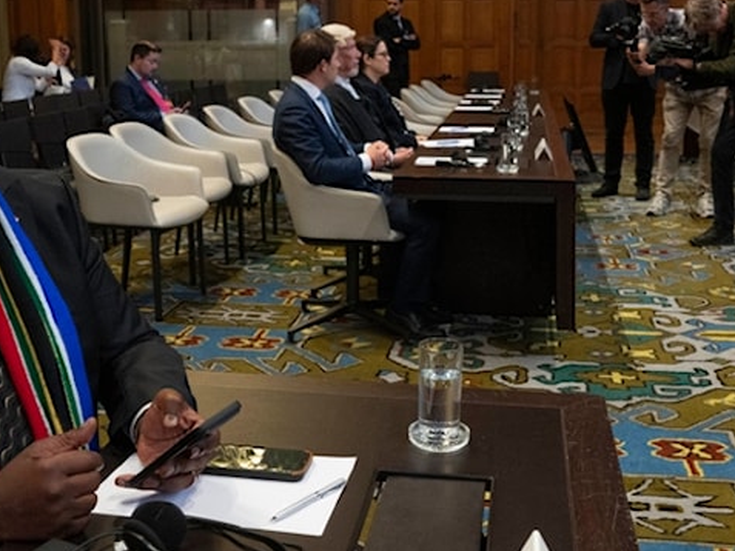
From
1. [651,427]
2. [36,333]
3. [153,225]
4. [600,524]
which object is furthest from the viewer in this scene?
[153,225]

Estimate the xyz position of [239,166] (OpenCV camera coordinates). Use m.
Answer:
(-0.79, -0.67, 5.90)

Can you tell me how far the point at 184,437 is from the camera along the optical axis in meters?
1.40

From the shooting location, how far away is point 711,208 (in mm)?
7153

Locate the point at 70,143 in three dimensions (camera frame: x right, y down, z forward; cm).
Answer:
(-152, -68, 490)

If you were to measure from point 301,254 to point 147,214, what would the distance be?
5.73 feet

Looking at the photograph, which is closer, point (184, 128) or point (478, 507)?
point (478, 507)

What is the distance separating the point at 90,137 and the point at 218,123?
6.48 feet

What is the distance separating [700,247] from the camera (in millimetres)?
6270

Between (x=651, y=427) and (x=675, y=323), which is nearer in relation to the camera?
(x=651, y=427)

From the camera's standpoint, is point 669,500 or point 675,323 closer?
point 669,500

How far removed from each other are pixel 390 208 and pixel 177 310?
1379mm

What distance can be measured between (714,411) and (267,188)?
14.6 feet

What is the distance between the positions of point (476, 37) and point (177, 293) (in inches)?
331

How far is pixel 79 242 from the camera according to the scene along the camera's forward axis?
1736mm

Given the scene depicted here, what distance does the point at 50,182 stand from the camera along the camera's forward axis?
172 cm

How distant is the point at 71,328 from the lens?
1.63 meters

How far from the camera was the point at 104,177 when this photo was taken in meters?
4.90

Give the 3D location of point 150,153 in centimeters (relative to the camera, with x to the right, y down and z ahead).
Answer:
(-127, -72, 562)

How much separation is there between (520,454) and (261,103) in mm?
7063

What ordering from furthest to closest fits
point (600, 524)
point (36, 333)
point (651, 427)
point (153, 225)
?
point (153, 225) → point (651, 427) → point (36, 333) → point (600, 524)

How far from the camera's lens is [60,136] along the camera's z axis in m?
6.88

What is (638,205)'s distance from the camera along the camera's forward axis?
776 cm
